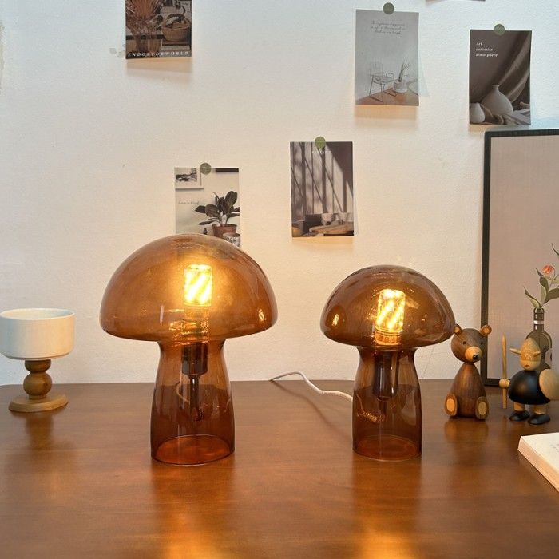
In terms of distance to the camera, between the large amber glass mushroom lamp @ <188, 335> and the wooden pedestal stand the larger belongs to the wooden pedestal stand.
A ruler laid along the postcard on wall @ <386, 57> would read about 0.14 metres.
The true width of the large amber glass mushroom lamp @ <188, 335> is 0.21 metres.
The longest visible dimension of the wooden bear figurine @ <468, 374> is 0.12 metres.
The actual length of the glass lamp base cylinder @ <192, 406> is close to 0.15 metres.
The estimated width of the glass lamp base cylinder @ <192, 406> is 0.10 metres.
For the wooden pedestal stand, the width is 0.07 metres.
